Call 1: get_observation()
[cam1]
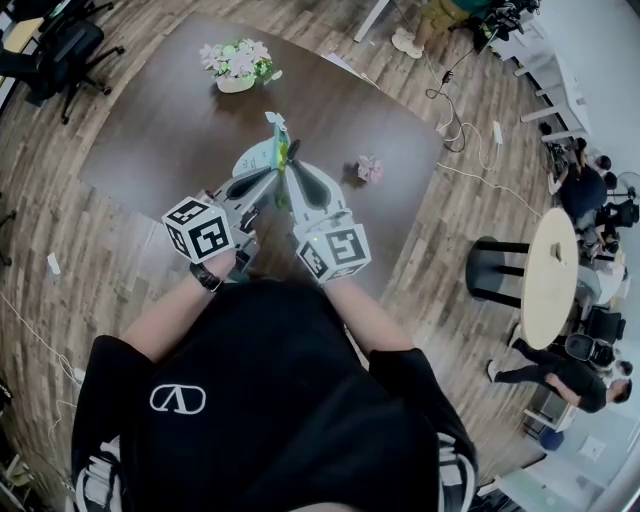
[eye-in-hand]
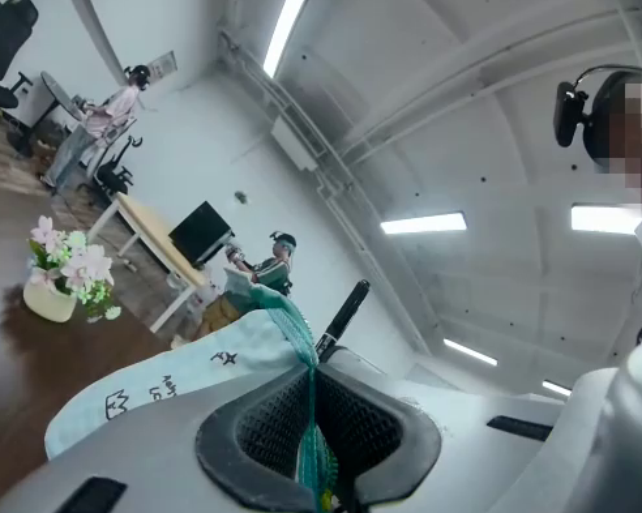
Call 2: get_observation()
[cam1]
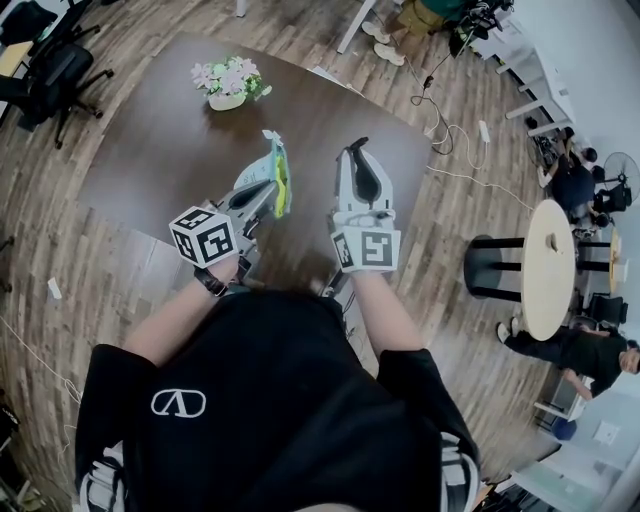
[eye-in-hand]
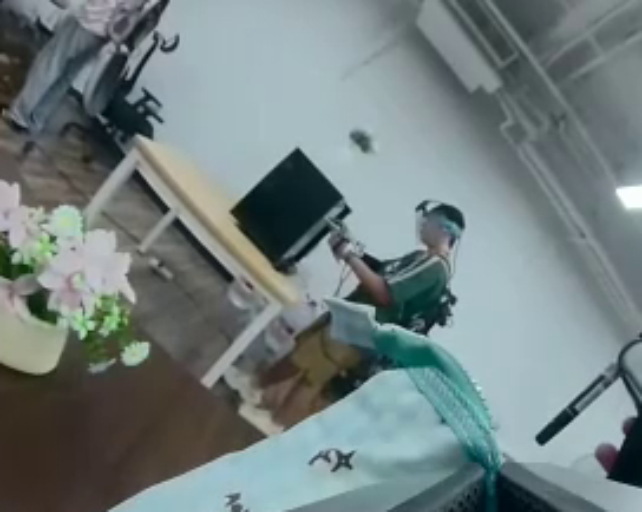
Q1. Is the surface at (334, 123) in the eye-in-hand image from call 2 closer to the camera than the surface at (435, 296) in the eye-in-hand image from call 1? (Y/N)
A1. Y.

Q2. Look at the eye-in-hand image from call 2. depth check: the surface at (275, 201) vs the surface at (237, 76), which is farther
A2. surface at (237, 76)

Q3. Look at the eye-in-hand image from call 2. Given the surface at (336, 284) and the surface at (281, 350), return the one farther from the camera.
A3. surface at (336, 284)

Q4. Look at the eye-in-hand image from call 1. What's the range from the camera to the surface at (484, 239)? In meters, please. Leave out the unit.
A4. 2.58

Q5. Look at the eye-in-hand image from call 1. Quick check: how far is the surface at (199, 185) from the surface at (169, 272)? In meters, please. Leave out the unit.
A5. 1.54

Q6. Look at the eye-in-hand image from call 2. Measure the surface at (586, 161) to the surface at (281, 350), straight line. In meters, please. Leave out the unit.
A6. 3.40

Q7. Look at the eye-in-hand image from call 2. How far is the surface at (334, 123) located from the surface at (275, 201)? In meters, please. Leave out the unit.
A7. 1.82

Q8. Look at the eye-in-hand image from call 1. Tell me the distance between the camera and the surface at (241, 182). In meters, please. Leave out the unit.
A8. 3.15

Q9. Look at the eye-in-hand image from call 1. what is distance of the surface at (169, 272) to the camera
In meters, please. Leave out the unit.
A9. 2.73

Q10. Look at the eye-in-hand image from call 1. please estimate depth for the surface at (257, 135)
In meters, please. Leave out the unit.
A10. 3.21

